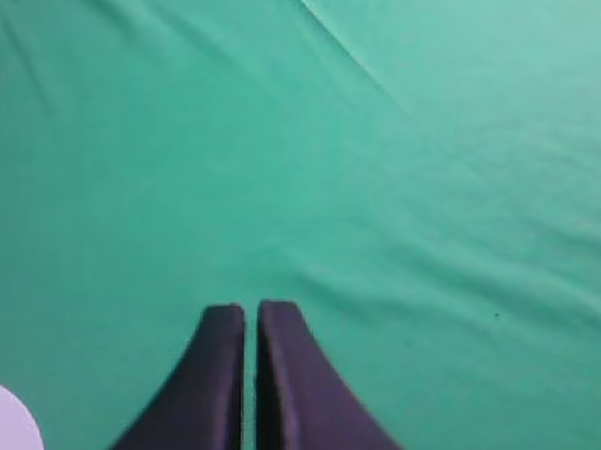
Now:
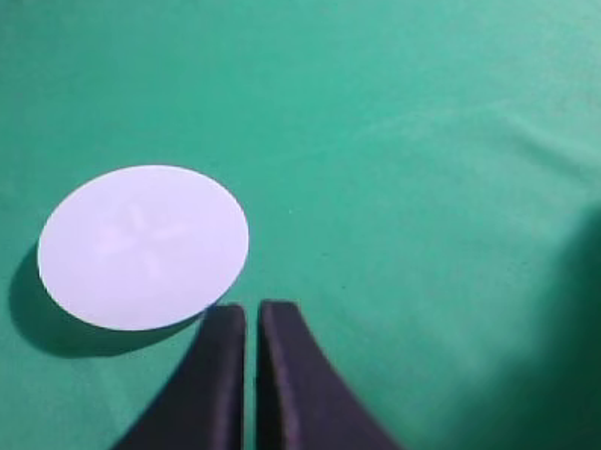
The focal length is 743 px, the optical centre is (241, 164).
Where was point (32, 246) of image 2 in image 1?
out of view
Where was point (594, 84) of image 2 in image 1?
[358, 201]
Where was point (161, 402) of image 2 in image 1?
on the gripper
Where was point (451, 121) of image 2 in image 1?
[234, 263]
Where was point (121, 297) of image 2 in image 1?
out of view
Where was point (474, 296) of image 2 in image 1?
out of view
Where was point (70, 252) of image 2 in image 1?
out of view
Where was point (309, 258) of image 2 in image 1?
out of view
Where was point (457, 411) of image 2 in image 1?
out of view
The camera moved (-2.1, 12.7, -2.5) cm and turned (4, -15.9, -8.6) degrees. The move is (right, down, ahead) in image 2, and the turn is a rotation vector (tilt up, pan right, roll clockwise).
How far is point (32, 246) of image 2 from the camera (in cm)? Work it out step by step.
Same point in image 1: out of view, so can't triangulate
Depth by eye ≈ 44.9 cm
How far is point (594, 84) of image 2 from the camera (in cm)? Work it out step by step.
Same point in image 1: (358, 201)
Lens distortion: small
Corrected for the turn = (358, 201) rotated by (-4, 15.9, 8.6) degrees = (574, 294)
Disparity in y = 294 - 84 = 210 px
Pixels from centre = 294 - 164 = 130 px
Depth = (focal length × move down - pixels from centre × move ahead) / disparity = (743 × 12.7 - 130 × (-2.5)) / 210 = (9436.1 - (-325)) / 210 = 9761.1 / 210 = 46.5 cm
